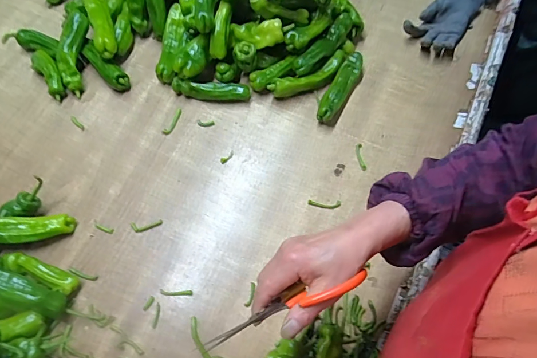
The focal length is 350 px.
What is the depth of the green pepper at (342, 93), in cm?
63.7
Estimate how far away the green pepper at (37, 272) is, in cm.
52.7
